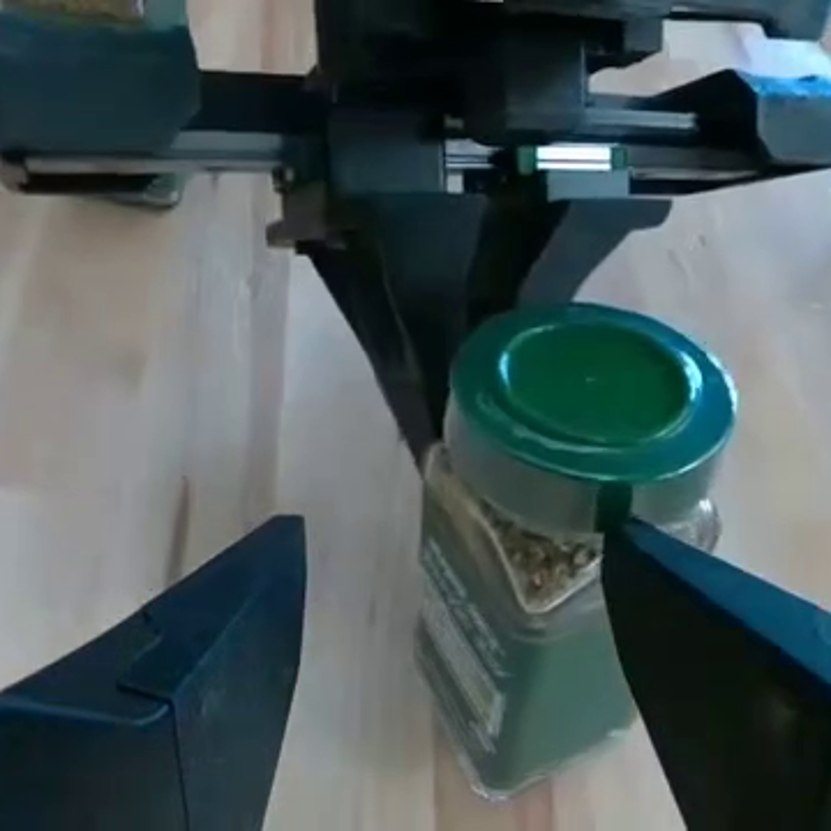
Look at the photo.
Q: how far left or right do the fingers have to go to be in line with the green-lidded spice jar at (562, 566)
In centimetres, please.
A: right: 1.7
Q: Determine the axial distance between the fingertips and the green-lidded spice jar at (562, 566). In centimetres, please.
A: 0.7
